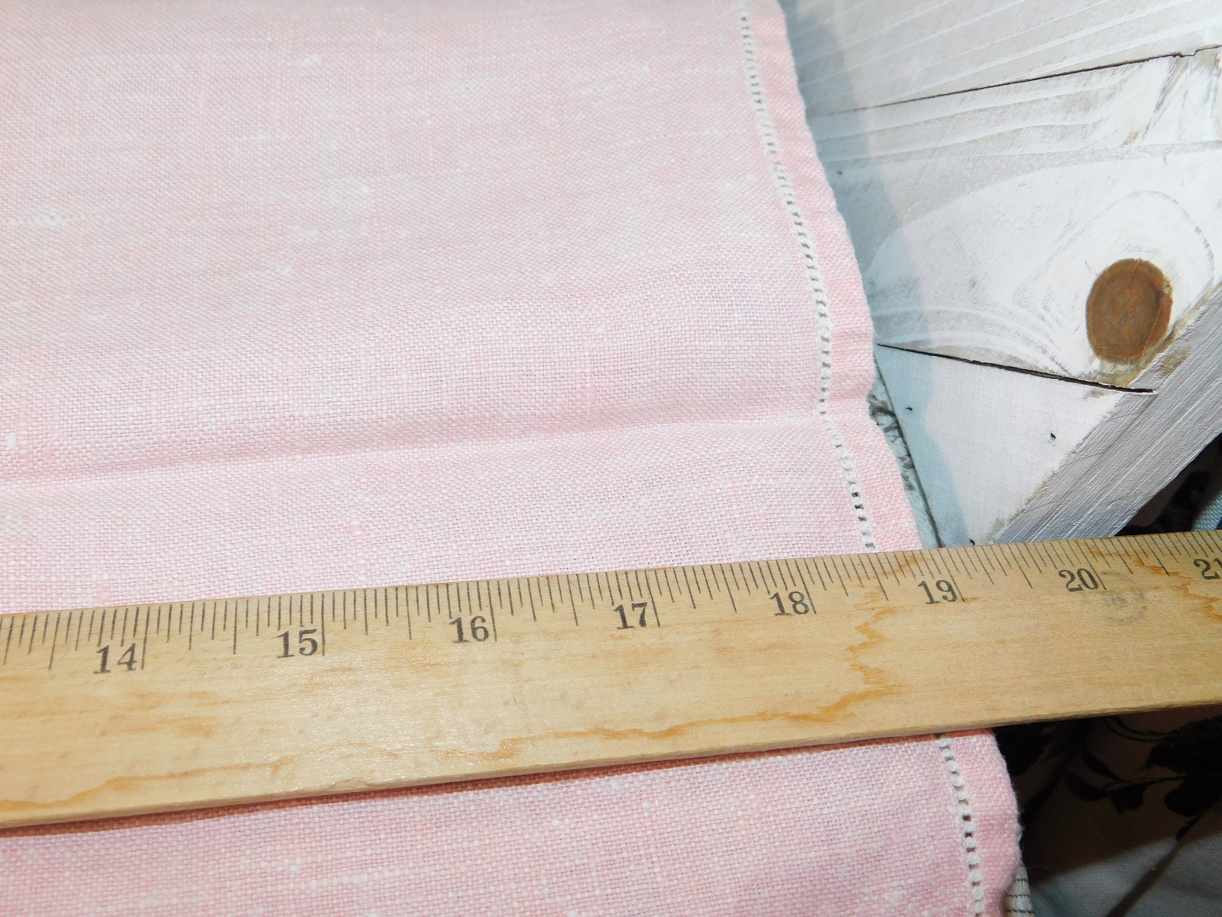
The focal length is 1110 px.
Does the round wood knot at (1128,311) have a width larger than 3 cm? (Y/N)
N.
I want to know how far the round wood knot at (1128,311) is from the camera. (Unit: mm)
234
